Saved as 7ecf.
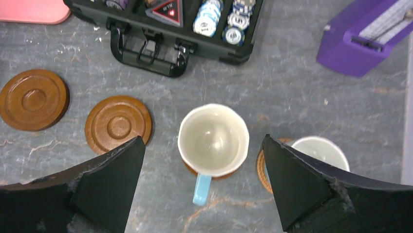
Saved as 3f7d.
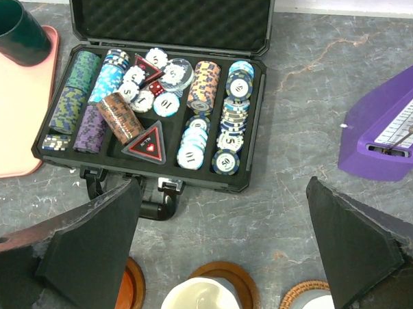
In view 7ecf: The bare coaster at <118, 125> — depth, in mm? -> 353
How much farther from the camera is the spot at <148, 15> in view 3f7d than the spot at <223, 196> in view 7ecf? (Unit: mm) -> 145
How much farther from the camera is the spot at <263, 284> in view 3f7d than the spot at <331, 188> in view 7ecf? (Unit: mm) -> 332
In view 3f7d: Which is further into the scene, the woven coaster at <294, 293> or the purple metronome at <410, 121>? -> woven coaster
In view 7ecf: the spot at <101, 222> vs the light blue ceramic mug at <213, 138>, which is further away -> light blue ceramic mug at <213, 138>
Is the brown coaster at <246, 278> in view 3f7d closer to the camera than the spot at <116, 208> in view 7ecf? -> no
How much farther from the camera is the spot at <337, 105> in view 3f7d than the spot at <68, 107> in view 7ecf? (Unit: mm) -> 108
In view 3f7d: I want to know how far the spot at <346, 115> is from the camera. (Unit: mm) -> 457
